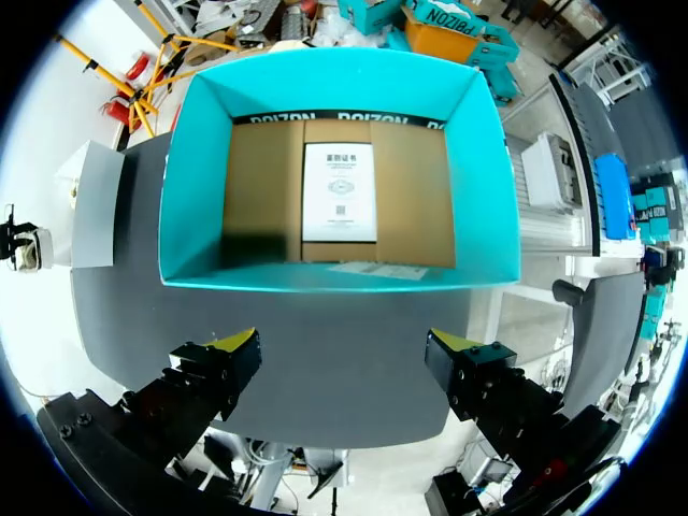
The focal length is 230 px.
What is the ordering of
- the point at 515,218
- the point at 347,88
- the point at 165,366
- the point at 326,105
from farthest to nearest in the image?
the point at 165,366 > the point at 326,105 > the point at 347,88 > the point at 515,218

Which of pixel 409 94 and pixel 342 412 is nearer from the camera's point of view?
pixel 409 94

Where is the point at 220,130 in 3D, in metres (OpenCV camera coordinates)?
(-0.206, -0.205, 0.293)

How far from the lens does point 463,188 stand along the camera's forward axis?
305 mm

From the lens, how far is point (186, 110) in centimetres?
19.4

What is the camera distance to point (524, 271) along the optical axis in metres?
1.019

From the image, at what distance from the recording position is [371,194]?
34.5cm

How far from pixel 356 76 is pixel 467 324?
43.6cm

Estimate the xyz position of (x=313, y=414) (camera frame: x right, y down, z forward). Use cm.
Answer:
(-6.2, 30.2, 35.2)

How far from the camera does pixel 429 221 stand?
0.344 m

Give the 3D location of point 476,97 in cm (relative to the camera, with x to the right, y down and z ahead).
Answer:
(18.2, -21.9, 22.0)

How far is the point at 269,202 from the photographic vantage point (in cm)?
34.1

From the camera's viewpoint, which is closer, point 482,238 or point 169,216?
point 169,216

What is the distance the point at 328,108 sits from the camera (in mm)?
309

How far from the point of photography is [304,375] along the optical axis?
350 millimetres

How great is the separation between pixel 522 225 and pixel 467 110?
112.3 cm

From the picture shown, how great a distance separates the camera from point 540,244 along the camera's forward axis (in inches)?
40.00

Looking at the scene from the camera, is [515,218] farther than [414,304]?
No

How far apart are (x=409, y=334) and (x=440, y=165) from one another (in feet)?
0.956

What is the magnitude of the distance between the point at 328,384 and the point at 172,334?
330 millimetres

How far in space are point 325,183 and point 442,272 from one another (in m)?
0.219

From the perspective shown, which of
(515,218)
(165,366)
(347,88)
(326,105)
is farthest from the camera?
(165,366)

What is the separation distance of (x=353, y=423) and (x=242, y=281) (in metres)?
0.351
